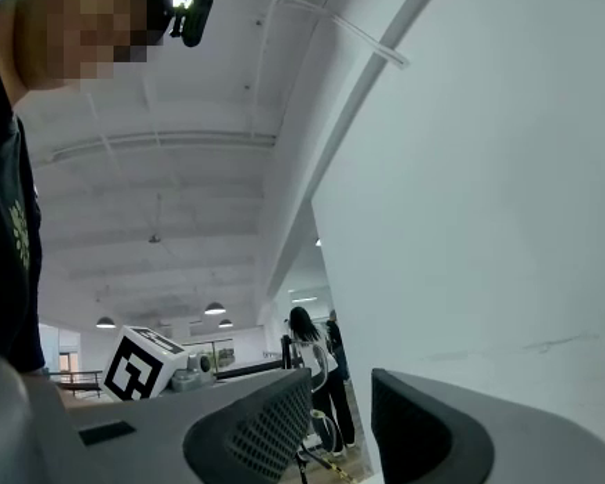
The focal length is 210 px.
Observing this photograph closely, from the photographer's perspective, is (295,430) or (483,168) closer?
(295,430)

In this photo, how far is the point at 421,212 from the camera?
1.917 feet

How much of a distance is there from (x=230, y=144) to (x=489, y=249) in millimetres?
2653

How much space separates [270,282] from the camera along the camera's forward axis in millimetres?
3284

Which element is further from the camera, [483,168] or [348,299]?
[348,299]

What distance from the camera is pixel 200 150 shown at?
253.6cm

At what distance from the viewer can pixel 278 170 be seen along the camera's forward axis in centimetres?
233.4

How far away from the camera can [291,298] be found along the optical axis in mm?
4436

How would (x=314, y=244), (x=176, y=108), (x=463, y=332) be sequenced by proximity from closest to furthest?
(x=463, y=332) < (x=176, y=108) < (x=314, y=244)

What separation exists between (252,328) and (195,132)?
4.289 m

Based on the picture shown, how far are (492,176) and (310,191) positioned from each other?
46.38 inches

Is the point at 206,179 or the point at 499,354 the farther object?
the point at 206,179

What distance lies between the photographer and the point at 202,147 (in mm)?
2318

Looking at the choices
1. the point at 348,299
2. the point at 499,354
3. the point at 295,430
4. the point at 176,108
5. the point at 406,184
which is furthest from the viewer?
the point at 176,108

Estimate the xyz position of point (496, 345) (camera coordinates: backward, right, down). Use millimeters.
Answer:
(-329, 456, 239)

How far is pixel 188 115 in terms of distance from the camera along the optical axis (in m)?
1.960

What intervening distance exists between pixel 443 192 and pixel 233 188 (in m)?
3.216

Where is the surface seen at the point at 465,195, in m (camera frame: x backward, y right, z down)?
(-0.437, 0.412, -0.132)

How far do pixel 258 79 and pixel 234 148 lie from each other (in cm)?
85.8

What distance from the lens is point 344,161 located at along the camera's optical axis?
41.84 inches

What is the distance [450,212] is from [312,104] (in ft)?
4.494

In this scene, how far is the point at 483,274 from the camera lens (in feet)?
1.263

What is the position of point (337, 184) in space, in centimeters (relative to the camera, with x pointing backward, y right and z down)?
(-114.2, 18.6, -32.2)
